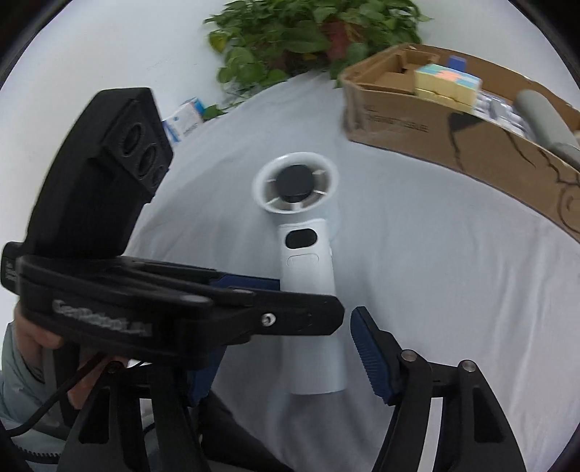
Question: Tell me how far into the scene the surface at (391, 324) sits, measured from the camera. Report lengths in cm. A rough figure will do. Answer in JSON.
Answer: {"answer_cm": 11}

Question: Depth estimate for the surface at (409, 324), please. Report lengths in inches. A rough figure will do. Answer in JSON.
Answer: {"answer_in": 4}

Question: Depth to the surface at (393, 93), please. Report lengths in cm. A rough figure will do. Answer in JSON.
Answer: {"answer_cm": 15}

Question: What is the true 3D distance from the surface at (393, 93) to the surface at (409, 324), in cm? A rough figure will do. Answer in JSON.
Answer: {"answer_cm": 19}

